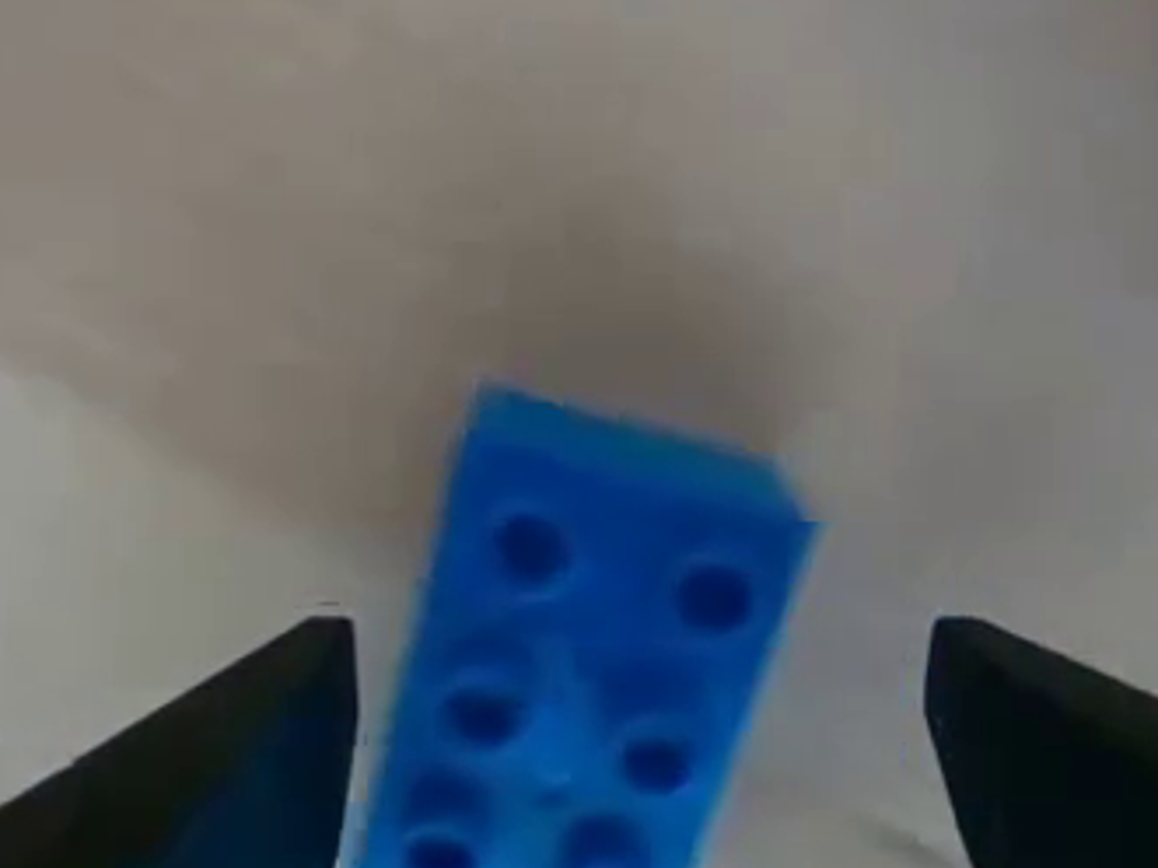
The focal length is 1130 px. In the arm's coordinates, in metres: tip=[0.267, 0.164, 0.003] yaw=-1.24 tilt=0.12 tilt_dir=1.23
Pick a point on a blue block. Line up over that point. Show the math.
Blue block: at (572, 722)
Going straight down, the gripper lands at: (670, 660)
Gap right in the picture ≈ -0.008 m
Gap up in the picture ≈ -0.002 m
Picture right, in the arm's axes = (cos(yaw), sin(yaw)) = (cos(-1.24), sin(-1.24)) = (0.325, -0.946)
Picture up, in the arm's axes = (-sin(yaw), cos(yaw)) = (0.946, 0.325)
Move = gap right · picture right + gap up · picture up = -0.008 · (0.325, -0.946) + (-0.002) · (0.946, 0.325) = (-0.004, 0.007) m
Target = tip + move = (0.267, 0.164) + (-0.004, 0.007) = (0.263, 0.171) m
Distance to move = √((-0.004)² + 0.007²) = 0.008 m
Lined up to begin with (within 0.02 m)? 0.008 < 0.02, so yes
